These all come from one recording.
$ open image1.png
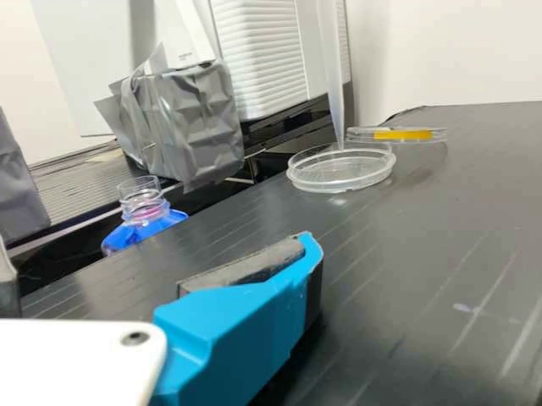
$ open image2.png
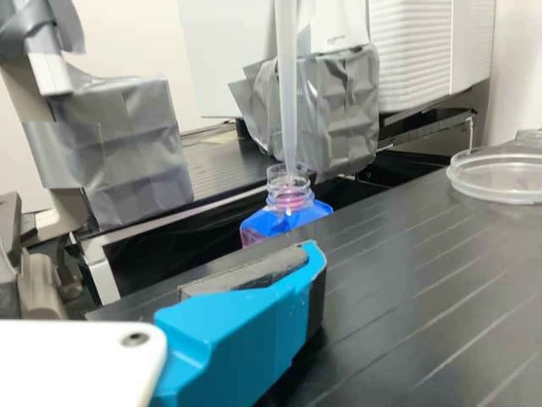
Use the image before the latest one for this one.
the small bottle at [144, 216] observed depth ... 31.6 cm
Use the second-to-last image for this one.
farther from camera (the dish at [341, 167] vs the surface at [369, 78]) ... The surface at [369, 78]
